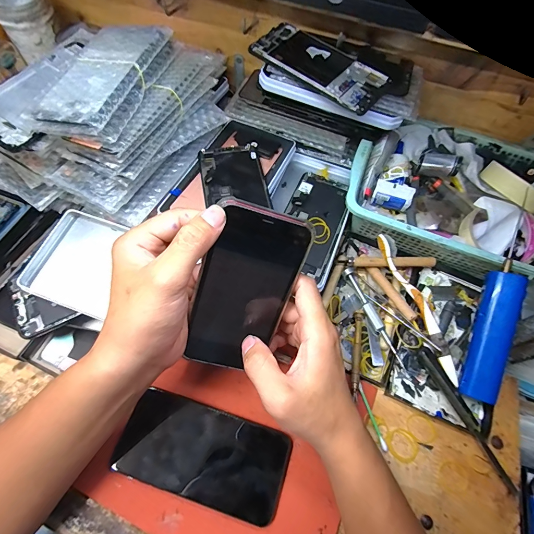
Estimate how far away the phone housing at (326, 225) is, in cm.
41.1
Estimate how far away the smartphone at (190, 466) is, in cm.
30.4
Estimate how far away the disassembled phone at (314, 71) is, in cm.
36.1
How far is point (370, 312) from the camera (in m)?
0.36
